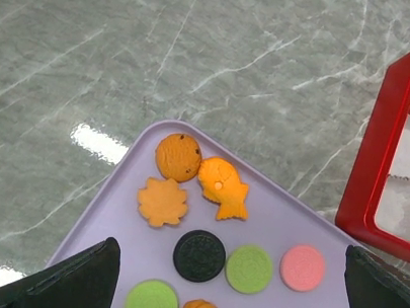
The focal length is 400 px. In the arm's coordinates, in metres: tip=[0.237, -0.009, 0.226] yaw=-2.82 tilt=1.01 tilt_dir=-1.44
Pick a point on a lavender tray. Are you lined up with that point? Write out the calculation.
Lavender tray: pixel (117, 227)
Going straight down, the gripper lands at: (170, 247)
Offset right in the image ≈ -0.045 m
Offset up in the image ≈ 0.016 m
Image right, in the arm's axes = (cos(yaw), sin(yaw)) = (cos(-2.82), sin(-2.82)) = (-0.949, -0.316)
Image up, in the arm's axes = (-sin(yaw), cos(yaw)) = (0.316, -0.949)
Move = offset right * image right + offset up * image up = -0.045 * (-0.949, -0.316) + 0.016 * (0.316, -0.949) = (0.048, -0.001) m
Goal = tip + move = (0.237, -0.009) + (0.048, -0.001) = (0.285, -0.010) m
Length of the move = sqrt(0.048^2 + (-0.001)^2) = 0.048 m
Lined up (within 0.02 m)? 0.048 >= 0.02, so no
